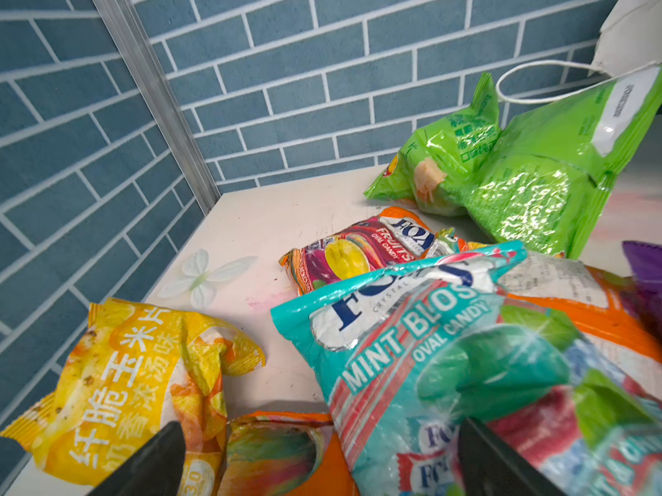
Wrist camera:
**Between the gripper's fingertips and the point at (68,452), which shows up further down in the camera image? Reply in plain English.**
The point at (68,452) is further down in the camera image.

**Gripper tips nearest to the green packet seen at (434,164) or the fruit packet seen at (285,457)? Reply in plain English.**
The fruit packet is nearer.

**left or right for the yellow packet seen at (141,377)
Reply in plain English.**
Easy: left.

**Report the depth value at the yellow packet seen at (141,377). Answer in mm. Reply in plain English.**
Looks like 153 mm.

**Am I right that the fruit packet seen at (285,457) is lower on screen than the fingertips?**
Yes.

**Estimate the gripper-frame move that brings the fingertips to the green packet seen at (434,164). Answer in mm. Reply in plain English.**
Measured from the fingertips in the gripper frame, the green packet seen at (434,164) lies 99 mm right, 52 mm up and 194 mm forward.

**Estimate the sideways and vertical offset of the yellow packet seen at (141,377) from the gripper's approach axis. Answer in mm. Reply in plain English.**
Move the gripper 99 mm left and 32 mm down.

